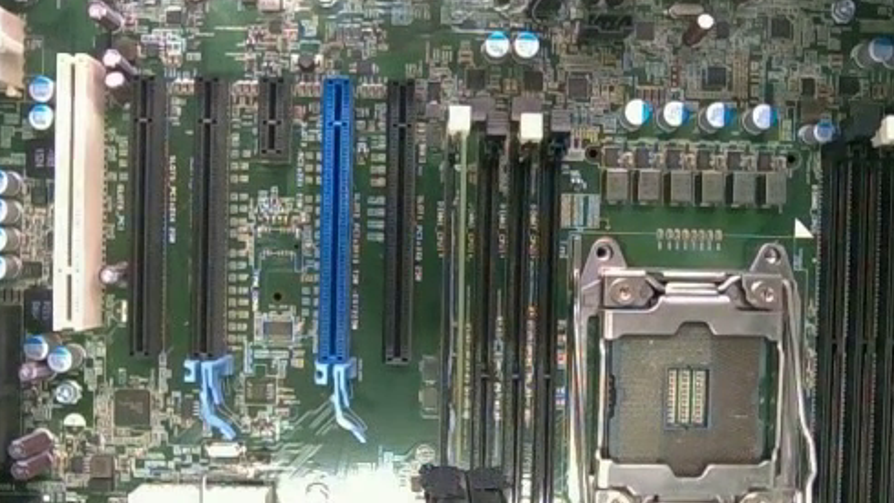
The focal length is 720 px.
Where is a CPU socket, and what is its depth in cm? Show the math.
Position in the image: (690, 430)
Endpoints: (573, 391), (804, 396)
Apparent span = sqrt((804 - 573)**2 + (396 - 391)**2) = 231 px
True span ~ 7.7 cm
Distance from the camera = focal length * true span / apparent span = 720 * 7.7 / 231 = 24.0 cm
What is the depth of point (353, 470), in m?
0.24
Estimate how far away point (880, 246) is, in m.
0.24
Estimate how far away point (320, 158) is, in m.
0.24
